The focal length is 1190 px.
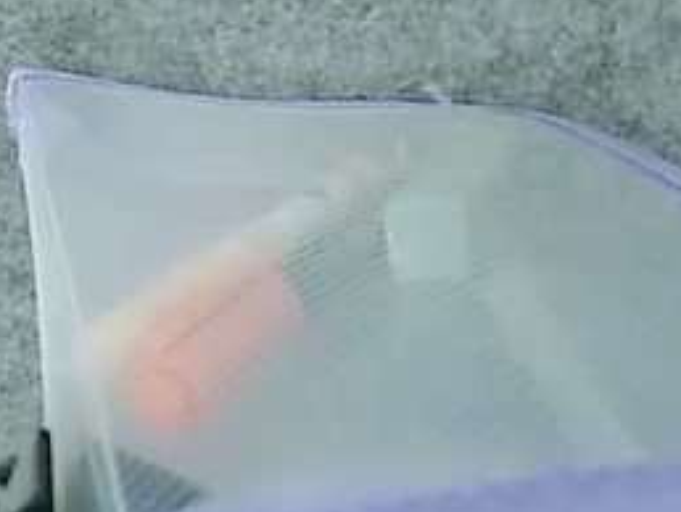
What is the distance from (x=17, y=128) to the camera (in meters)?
0.28

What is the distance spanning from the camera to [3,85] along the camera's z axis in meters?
0.28

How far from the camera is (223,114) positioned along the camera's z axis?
0.28 m

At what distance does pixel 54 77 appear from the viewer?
0.940 ft

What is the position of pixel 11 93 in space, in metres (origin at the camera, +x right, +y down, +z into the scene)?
(-0.080, -0.040, 0.284)

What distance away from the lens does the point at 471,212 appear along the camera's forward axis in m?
0.27

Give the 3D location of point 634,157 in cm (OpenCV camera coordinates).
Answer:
(7.0, -2.4, 30.6)

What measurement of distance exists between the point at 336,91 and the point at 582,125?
0.06 m

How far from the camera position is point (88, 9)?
0.29 meters

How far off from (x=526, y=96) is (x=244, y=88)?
0.230 ft

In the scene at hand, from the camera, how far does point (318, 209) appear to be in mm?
260

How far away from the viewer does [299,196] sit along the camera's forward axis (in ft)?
0.86

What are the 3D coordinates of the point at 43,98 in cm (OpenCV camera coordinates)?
(-7.2, -3.8, 28.4)

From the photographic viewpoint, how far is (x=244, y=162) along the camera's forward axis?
267mm

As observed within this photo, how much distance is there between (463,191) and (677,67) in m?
0.08
